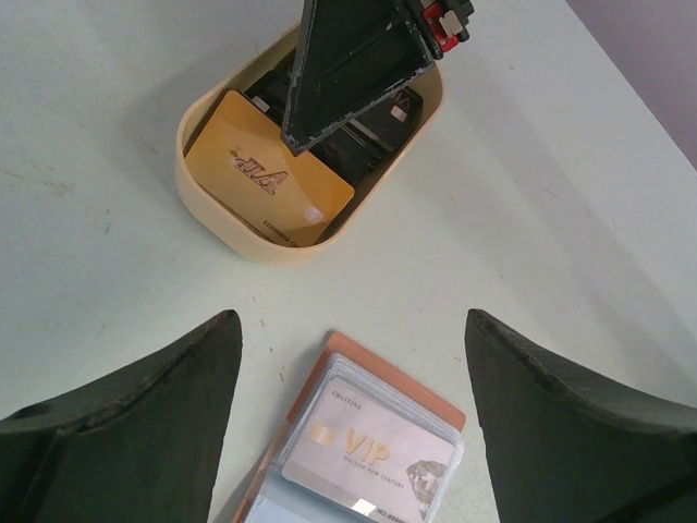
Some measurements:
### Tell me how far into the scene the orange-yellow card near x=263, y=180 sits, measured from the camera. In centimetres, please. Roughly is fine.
25 centimetres

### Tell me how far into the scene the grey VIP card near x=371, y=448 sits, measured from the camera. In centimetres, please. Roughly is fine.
25 centimetres

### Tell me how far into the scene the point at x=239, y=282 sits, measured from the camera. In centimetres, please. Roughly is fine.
27 centimetres

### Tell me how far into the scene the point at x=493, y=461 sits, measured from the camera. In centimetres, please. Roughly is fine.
12 centimetres

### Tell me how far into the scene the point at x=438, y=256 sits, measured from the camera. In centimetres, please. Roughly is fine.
33 centimetres

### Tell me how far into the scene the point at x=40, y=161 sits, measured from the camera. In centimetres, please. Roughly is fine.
25 centimetres

